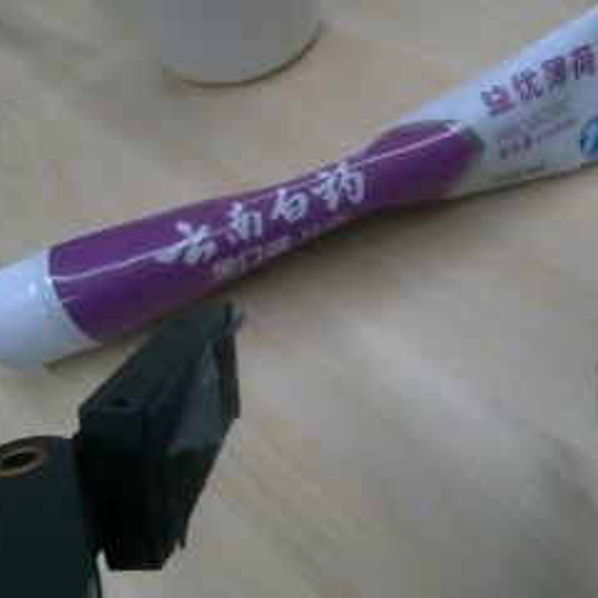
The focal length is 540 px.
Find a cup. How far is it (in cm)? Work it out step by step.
Pixel: (223, 41)
Endpoints: (150, 42), (310, 42)
Apparent span = 310 − 150 = 160 px
Actual span ≈ 5.9 cm
Depth = focal length × actual span / apparent span = 540 × 5.9 / 160 = 19.9 cm
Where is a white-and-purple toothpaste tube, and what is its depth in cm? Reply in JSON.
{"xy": [549, 115], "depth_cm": 14.7}
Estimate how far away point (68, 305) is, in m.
0.13
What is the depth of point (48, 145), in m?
0.20
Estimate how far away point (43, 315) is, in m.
0.13
